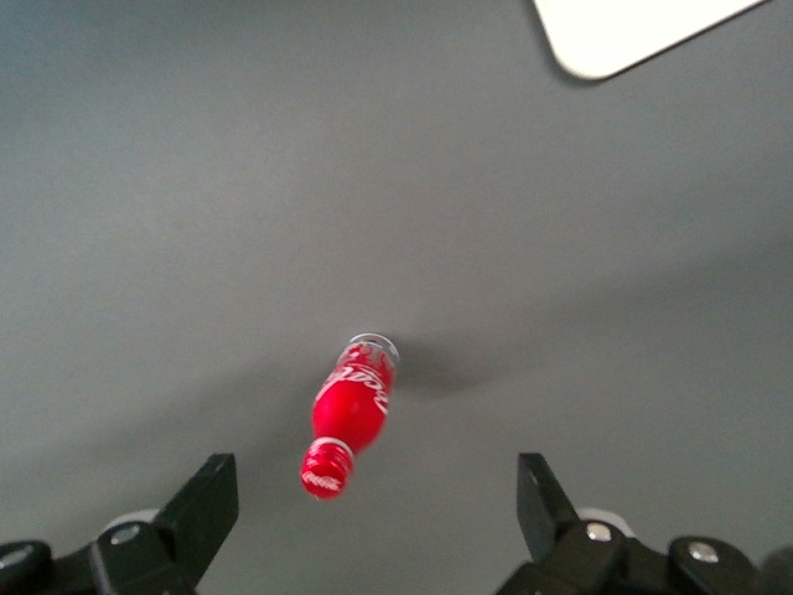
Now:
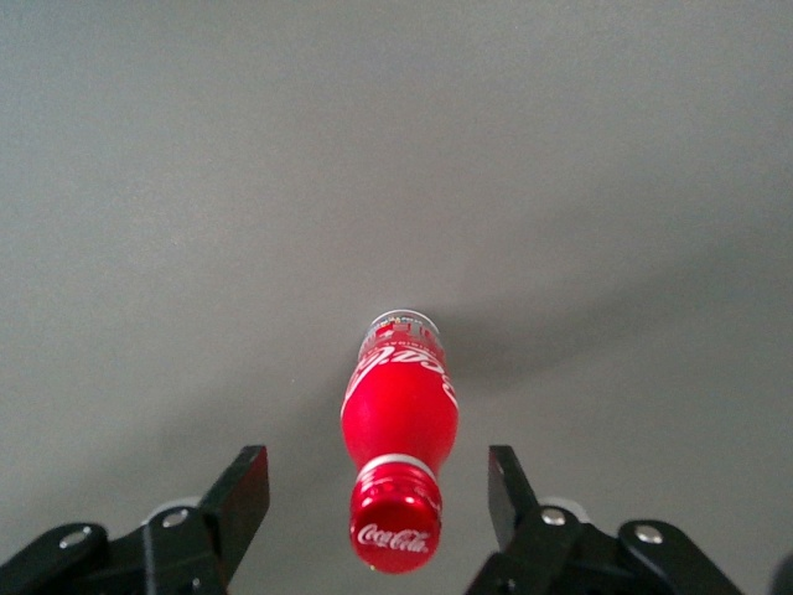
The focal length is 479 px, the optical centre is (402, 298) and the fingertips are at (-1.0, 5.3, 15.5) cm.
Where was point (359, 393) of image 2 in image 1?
[325, 397]
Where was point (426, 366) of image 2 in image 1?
[368, 384]
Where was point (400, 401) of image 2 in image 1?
[348, 407]
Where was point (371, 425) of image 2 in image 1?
[328, 419]
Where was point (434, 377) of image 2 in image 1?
[372, 393]
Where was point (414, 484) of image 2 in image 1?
[340, 456]
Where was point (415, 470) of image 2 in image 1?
[343, 449]
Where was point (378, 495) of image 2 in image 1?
[320, 460]
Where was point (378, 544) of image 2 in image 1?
[318, 486]
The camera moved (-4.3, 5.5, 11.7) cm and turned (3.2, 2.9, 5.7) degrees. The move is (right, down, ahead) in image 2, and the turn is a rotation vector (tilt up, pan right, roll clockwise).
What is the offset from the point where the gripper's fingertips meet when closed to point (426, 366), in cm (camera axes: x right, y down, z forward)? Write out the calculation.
In image 1: (368, 384)
Lens distortion: small
Without the rotation = (368, 384) rotated by (-3.2, -2.9, -5.7) degrees = (353, 417)
Disparity in x = 353 - 426 = -73 px
Pixels from centre = 353 - 402 = -49 px
Depth = (focal length × move right - pixels from centre × move ahead) / disparity = (479 × (-4.3) - (-49) × 11.7) / (-73) = (-2059.7 - (-573.3)) / (-73) = -1486.4 / (-73) = 20.4 cm
Right of the camera = (x - centre x) × depth / focal length = (426 - 402) × 20.4 / 479 = 1.0 cm
Down from the camera = (y - centre y) × depth / focal length = (366 - 298) × 20.4 / 479 = 2.9 cm
Offset = (right, down, depth) - fingertips = (1.0, 2.9, 20.4) - (-1.0, 5.3, 15.5) = (2.0, -2.4, 4.9) cm
Would closing now pinch that exact spot? no
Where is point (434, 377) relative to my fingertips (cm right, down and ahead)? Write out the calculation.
In image 1: (372, 393)
Lens distortion: small
Without the rotation = (372, 393) rotated by (-3.2, -2.9, -5.7) degrees = (358, 425)
Disparity in x = 358 - 434 = -76 px
Pixels from centre = 358 - 402 = -44 px
Depth = (focal length × move right - pixels from centre × move ahead) / disparity = (479 × (-4.3) - (-44) × 11.7) / (-76) = (-2059.7 - (-514.8)) / (-76) = -1544.9 / (-76) = 20.3 cm
Right of the camera = (x - centre x) × depth / focal length = (434 - 402) × 20.3 / 479 = 1.4 cm
Down from the camera = (y - centre y) × depth / focal length = (377 - 298) × 20.3 / 479 = 3.3 cm
Offset = (right, down, depth) - fingertips = (1.4, 3.3, 20.3) - (-1.0, 5.3, 15.5) = (2.4, -2.0, 4.8) cm
Would closing now pinch that exact spot? no
